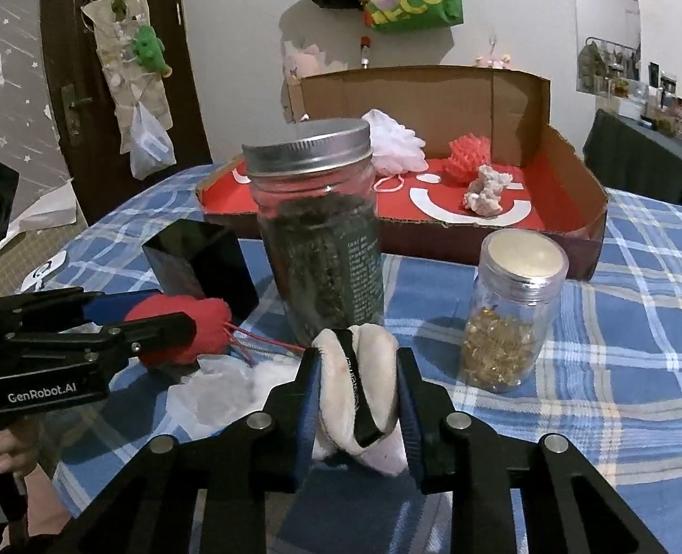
### Tell me if the surface at (325, 452) is nearer to the camera than 30cm.
(a) Yes (b) No
a

### How do the surface at (492, 408) and the surface at (249, 264) compare, which is closer to the camera?
(a) the surface at (249, 264) (b) the surface at (492, 408)
b

### Distance of the surface at (448, 209) from camera < 40cm?
(a) No (b) Yes
b

### what is distance of the surface at (157, 142) to the camera
(a) 111.5cm (b) 485.1cm (c) 297.2cm (d) 182.1cm
a

### In this picture, how far from the camera is the surface at (373, 344)?
(a) 11.7cm (b) 2.7cm (c) 5.6cm (d) 1.3cm
a

### Work out how far the surface at (279, 261) is from the camera's viewpoint.
(a) 63.1cm (b) 30.7cm (c) 14.9cm
c

### What is the distance between the surface at (249, 264) and the surface at (325, 452), measured point to point?
(a) 57.8cm (b) 101.1cm (c) 33.1cm (d) 18.9cm
d

